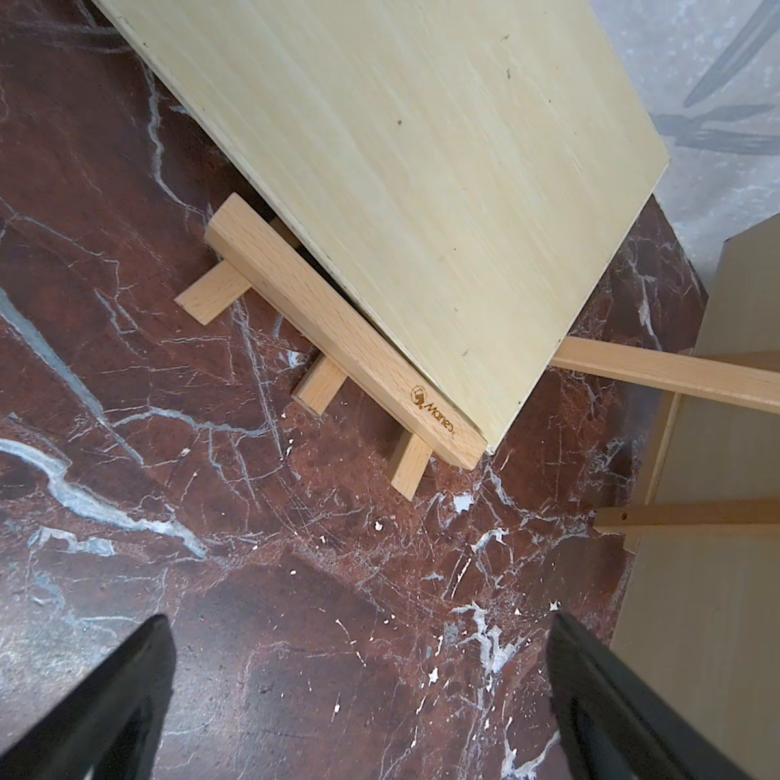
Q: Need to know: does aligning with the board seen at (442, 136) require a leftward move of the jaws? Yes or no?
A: No.
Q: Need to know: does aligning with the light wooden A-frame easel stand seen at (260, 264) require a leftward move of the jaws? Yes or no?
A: Yes.
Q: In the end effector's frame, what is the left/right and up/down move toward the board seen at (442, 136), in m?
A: Go 0.051 m right and 0.096 m up.
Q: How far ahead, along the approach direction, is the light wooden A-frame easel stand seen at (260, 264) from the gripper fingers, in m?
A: About 0.150 m, forward only.
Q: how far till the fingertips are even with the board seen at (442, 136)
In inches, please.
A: About 9.5 in.
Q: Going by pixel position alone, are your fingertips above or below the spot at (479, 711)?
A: In the photo, the fingertips are above the spot at (479, 711).
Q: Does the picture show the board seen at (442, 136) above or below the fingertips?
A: In the picture, the board seen at (442, 136) is above the fingertips.
